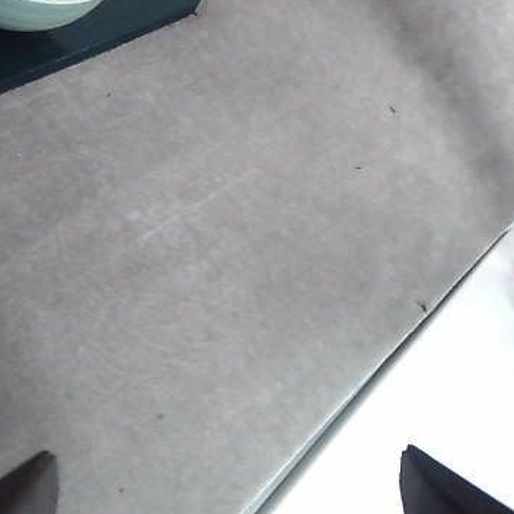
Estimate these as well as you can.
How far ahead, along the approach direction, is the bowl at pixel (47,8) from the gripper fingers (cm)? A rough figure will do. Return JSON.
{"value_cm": 23}
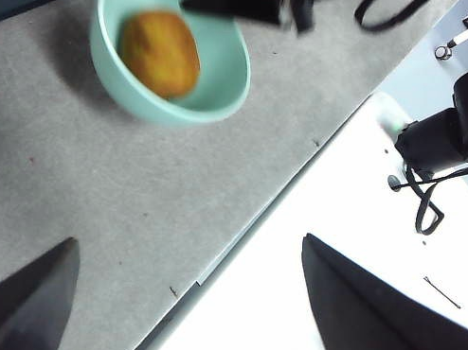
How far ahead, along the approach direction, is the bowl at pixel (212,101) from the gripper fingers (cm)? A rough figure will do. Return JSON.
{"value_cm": 24}
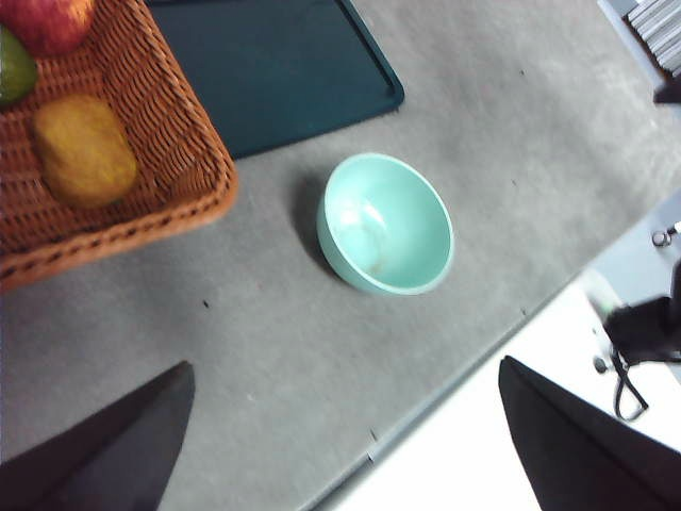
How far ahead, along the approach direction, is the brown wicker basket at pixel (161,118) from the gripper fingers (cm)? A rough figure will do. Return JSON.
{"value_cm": 24}
